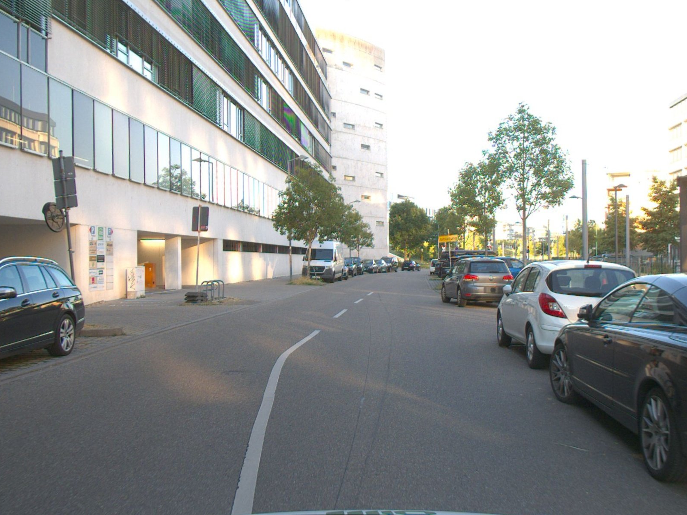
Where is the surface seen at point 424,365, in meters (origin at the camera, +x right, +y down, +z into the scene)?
(1.17, 1.49, 10.11)

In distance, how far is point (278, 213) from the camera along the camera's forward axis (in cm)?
4077

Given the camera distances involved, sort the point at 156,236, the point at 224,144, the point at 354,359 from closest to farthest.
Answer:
the point at 354,359
the point at 156,236
the point at 224,144

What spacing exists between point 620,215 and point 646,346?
3010 inches

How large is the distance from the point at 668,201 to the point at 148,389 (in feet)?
203

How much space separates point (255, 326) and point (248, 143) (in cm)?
2815

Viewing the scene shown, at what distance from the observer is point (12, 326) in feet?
29.2

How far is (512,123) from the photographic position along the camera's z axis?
26999mm

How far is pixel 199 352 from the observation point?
37.6 ft

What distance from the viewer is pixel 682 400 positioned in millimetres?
4629

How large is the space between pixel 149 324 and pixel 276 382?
25.7ft

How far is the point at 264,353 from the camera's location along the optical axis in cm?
1130

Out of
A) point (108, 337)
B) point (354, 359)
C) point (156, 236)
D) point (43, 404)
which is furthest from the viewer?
point (156, 236)

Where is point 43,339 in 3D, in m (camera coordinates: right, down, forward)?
(-4.28, 1.12, 9.89)

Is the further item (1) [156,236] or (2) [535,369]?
(1) [156,236]

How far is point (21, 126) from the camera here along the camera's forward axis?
1786 centimetres

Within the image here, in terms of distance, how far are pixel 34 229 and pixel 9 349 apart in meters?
13.9

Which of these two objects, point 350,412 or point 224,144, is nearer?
point 350,412

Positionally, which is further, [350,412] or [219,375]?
[219,375]

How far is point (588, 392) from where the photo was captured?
686cm

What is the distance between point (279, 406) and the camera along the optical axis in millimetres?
7321

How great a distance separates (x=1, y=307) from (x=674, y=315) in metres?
7.67

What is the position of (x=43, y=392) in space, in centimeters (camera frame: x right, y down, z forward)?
(-352, 151, 815)
